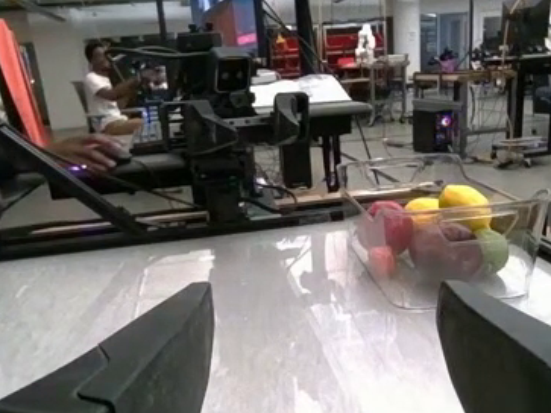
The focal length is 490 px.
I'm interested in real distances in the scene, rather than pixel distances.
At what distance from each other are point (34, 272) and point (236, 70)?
415mm

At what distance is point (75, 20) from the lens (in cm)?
474.7

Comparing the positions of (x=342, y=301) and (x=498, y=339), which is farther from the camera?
(x=342, y=301)

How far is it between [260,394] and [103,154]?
1.026 m

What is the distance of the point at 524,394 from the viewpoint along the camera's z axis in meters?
0.073

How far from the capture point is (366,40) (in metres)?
5.195

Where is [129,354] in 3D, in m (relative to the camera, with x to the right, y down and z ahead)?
(-0.021, 0.022, 0.071)

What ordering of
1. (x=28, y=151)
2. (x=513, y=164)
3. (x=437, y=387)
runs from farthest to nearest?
(x=513, y=164) → (x=28, y=151) → (x=437, y=387)

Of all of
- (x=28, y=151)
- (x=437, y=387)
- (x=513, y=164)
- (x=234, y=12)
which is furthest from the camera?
(x=513, y=164)

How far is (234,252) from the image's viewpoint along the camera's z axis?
71.2cm

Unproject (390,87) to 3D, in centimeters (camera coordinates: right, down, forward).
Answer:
(127.0, -130.5, 539.7)

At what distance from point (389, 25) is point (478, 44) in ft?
3.169

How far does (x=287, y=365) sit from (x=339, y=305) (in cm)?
12.1

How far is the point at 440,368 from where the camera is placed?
0.396m

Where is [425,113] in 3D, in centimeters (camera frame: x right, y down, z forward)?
(160.4, -99.2, 522.4)

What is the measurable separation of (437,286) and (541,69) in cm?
528.2

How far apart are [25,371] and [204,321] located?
0.438 meters

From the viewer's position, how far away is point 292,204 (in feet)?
2.991

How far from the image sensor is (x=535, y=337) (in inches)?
2.96

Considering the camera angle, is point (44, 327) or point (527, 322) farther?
point (44, 327)

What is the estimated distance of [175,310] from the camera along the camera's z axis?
0.089 metres

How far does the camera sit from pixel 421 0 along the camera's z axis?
17.084ft
